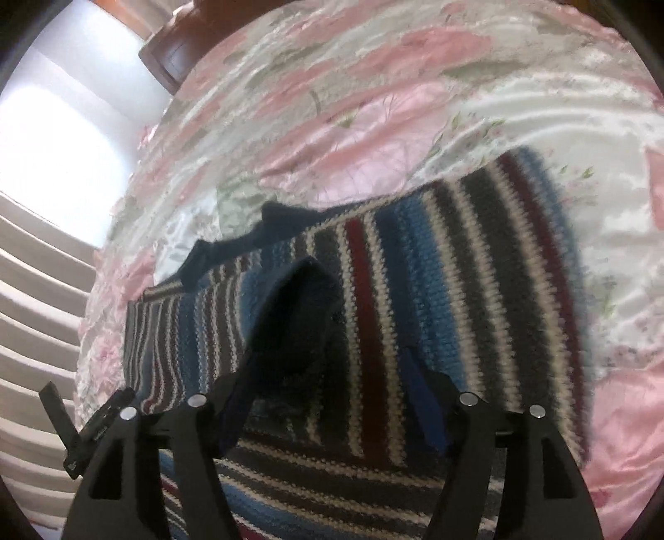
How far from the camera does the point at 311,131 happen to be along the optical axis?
256 millimetres

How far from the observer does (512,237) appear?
0.103 m

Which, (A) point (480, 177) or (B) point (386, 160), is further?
(B) point (386, 160)

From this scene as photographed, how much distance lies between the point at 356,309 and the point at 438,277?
0.053 m

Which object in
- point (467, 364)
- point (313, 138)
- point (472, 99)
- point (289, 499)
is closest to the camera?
point (467, 364)

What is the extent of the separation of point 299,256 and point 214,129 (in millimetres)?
461

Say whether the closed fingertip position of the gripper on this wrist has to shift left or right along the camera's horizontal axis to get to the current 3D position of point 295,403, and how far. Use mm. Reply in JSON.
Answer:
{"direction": "left", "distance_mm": 25}

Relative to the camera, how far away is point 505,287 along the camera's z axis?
0.102m

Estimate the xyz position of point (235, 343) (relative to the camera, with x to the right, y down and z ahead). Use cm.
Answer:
(-8.1, 5.0, 19.7)

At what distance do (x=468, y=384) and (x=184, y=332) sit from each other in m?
0.257

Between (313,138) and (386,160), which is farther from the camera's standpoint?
(313,138)

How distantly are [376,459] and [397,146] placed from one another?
22.5 centimetres

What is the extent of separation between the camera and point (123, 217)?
593 millimetres

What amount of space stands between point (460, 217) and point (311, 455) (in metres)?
0.171

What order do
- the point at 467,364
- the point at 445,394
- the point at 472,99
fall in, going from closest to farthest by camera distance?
1. the point at 445,394
2. the point at 467,364
3. the point at 472,99

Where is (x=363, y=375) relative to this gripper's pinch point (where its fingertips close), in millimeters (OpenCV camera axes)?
(17, 16, 9)

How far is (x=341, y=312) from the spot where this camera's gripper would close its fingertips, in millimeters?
36

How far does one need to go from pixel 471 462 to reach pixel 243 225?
0.278 metres

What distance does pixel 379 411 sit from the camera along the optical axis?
0.125 meters

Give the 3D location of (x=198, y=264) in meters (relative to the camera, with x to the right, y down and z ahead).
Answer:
(-0.161, -0.023, 0.278)

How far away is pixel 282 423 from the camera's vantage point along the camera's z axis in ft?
0.506

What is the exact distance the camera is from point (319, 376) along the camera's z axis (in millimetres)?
151

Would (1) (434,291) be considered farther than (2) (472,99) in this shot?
No

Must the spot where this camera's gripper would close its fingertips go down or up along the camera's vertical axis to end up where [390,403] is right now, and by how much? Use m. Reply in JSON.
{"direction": "down", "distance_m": 0.028}

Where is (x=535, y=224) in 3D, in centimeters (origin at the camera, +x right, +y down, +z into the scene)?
(9.9, -2.8, 9.3)

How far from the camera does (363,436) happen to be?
12.4 cm

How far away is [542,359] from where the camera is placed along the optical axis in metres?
0.081
